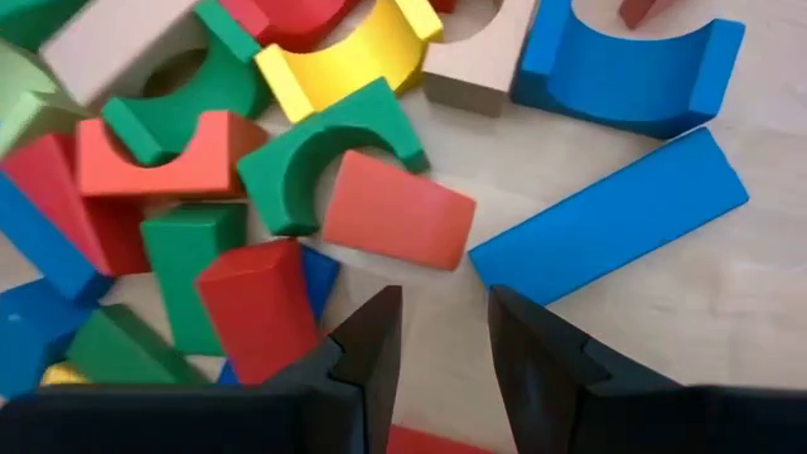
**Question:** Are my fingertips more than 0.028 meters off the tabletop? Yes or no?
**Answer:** yes

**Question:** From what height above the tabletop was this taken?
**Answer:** 0.162 meters

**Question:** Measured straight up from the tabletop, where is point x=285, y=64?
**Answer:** 0.029 meters

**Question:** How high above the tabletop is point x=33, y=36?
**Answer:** 0.017 meters

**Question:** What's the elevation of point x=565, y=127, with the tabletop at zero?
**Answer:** 0.000 meters

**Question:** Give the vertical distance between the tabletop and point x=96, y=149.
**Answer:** 0.029 meters

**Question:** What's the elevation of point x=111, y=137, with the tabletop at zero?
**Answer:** 0.027 meters

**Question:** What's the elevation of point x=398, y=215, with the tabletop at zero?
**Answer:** 0.023 meters

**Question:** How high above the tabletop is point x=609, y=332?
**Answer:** 0.000 meters

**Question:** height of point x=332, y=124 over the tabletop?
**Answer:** 0.030 meters

